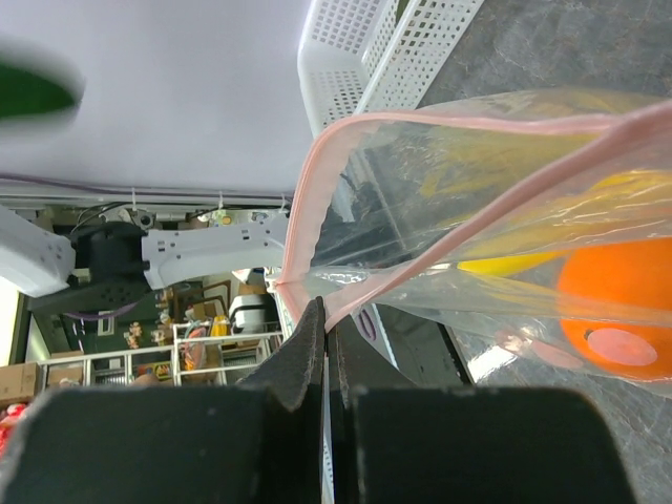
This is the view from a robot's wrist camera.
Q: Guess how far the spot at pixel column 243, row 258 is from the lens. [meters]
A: about 0.538 meters
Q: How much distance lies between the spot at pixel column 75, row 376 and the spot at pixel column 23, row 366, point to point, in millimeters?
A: about 377 millimeters
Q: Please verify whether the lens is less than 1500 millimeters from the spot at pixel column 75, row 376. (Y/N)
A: N
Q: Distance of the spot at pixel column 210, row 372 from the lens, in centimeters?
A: about 364.7 centimeters
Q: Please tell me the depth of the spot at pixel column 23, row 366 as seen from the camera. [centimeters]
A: about 327.9 centimeters
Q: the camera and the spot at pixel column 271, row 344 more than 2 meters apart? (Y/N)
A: Y
